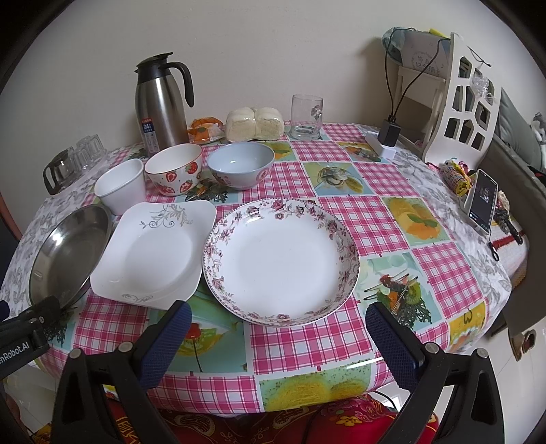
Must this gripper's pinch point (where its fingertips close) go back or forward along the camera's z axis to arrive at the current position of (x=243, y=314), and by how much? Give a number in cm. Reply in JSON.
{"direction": "forward", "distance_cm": 5.6}

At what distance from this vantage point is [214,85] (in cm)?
49.7

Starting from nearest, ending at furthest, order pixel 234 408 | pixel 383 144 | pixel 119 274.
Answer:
pixel 234 408 < pixel 119 274 < pixel 383 144

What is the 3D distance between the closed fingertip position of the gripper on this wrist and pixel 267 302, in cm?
9.2

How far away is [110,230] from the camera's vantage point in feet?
0.799

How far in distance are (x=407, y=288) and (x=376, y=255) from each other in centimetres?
6.3

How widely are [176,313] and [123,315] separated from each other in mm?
186

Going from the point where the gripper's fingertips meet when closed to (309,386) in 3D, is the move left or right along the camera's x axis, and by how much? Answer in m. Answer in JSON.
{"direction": "right", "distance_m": 0.030}

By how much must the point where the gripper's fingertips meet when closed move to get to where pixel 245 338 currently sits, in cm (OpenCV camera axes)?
(-3.2, 6.1, 6.3)

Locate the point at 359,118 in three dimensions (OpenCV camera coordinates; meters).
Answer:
(0.311, -0.460, 0.645)

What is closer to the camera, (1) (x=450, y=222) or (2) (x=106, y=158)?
(1) (x=450, y=222)

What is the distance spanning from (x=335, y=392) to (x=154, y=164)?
0.447 meters

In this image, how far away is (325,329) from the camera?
0.201 m

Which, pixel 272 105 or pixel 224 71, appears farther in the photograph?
pixel 272 105

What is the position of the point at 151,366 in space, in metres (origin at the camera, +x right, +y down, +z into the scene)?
(-0.049, 0.049, 0.059)

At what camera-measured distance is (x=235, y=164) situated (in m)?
0.365

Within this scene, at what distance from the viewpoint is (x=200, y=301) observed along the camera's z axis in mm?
218

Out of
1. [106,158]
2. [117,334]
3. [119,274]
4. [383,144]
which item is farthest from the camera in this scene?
[106,158]

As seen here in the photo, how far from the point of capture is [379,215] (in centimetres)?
32.0

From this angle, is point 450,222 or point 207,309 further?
point 450,222

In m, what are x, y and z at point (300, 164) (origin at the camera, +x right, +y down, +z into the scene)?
(0.050, -0.158, 0.412)

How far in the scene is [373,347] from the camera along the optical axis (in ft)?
0.599

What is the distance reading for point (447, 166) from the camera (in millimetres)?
454

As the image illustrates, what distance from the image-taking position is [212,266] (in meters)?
0.227

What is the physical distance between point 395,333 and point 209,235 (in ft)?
0.716

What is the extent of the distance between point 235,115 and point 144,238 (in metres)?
0.357

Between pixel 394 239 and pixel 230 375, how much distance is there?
28.4cm
